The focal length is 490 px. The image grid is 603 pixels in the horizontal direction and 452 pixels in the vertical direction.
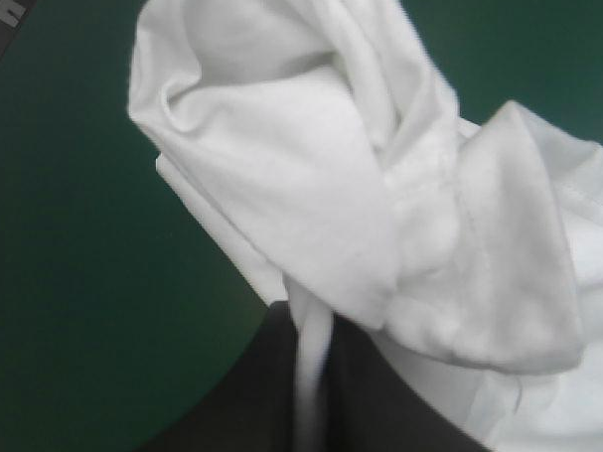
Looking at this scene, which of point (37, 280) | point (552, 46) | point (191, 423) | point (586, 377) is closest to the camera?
point (191, 423)

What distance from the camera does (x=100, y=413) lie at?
0.35m

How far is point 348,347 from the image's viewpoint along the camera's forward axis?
95 millimetres

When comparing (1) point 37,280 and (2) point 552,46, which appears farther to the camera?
(1) point 37,280

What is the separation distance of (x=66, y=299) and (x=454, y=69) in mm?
332

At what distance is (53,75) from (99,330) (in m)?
0.24

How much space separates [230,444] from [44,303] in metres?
0.39

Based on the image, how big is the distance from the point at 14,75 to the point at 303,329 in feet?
1.59

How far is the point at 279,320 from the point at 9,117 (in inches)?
18.22

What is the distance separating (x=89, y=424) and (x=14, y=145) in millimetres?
262

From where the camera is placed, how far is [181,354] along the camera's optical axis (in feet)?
1.09

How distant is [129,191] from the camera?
1.288 ft

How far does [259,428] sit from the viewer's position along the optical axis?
70mm

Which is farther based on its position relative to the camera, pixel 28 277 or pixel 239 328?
pixel 28 277

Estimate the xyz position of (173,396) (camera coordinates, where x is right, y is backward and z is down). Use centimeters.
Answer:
(-8.4, -33.0, 11.2)

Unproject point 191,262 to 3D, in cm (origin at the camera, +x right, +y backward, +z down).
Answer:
(-7.7, -34.7, 2.6)

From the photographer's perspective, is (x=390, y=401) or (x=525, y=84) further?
(x=525, y=84)

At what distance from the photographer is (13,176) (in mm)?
449

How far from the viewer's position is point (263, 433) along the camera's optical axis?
0.225 feet

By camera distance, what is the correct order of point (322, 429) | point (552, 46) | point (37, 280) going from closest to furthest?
1. point (322, 429)
2. point (552, 46)
3. point (37, 280)

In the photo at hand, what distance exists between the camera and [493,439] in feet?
0.71

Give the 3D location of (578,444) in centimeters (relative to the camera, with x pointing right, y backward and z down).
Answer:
(11.7, -21.1, 9.2)

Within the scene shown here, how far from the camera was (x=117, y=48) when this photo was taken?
1.385 ft
